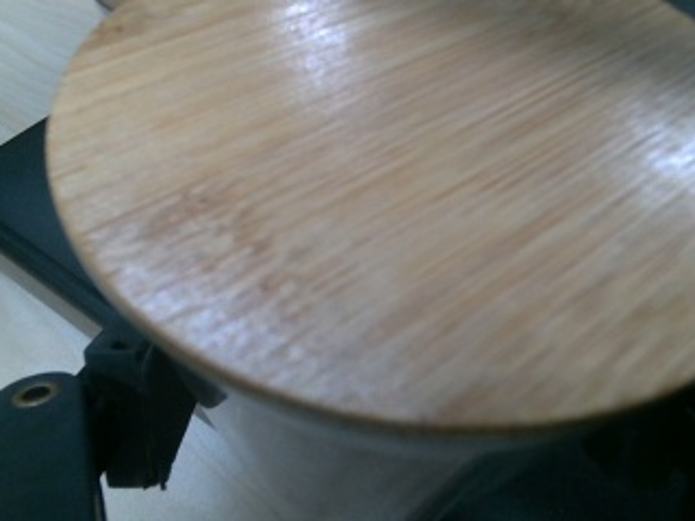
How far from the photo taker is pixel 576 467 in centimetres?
11.6

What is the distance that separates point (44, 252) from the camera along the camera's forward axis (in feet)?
0.51

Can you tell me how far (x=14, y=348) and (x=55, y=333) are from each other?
0.042 ft

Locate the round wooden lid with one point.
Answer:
(415, 205)

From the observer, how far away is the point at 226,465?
132 mm

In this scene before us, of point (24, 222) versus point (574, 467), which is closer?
point (574, 467)

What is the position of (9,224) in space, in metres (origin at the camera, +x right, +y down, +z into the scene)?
(-0.120, -0.013, 0.160)

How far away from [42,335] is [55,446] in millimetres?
116

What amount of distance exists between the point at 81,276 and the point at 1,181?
0.207 feet

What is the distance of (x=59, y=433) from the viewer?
56 millimetres

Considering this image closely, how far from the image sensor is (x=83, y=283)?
0.15m

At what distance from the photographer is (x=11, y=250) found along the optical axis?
0.15 meters

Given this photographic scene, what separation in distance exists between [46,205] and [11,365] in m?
0.06

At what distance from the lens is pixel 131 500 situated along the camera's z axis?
12.4 cm

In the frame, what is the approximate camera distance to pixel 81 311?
144 millimetres

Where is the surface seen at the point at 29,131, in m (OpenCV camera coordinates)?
(-0.133, -0.054, 0.189)
